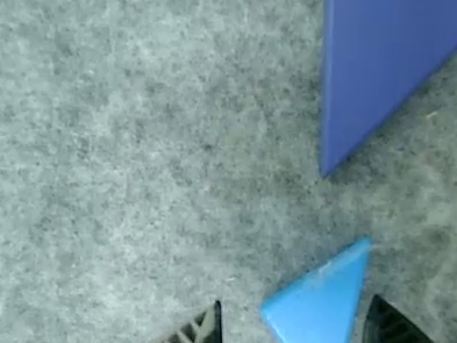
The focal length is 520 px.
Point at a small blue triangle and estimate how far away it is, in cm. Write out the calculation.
Pixel: (320, 318)
Edge pixels: (264, 302), (353, 324)
Size in pixels = √((353 − 264)² + (324 − 302)²) = 92 px
Actual size ≈ 2.4 cm
Distance = focal length × actual size / size in pixels = 520 × 2.4 / 92 = 13.6 cm
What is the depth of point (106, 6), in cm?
13.0
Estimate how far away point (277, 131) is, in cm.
13.6
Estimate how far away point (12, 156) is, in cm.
13.7
